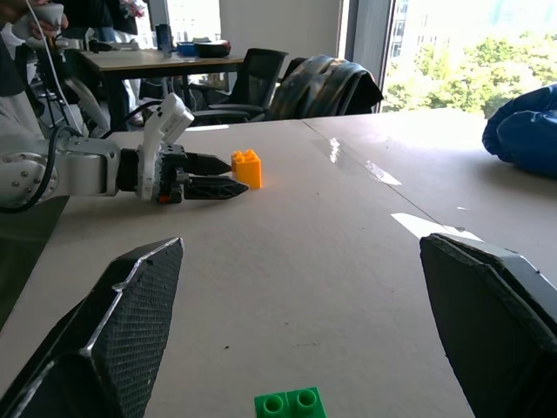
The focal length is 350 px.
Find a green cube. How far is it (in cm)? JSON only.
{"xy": [290, 404], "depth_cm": 15.4}
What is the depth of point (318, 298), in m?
0.276
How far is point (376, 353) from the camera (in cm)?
23.0
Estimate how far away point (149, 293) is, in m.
0.078
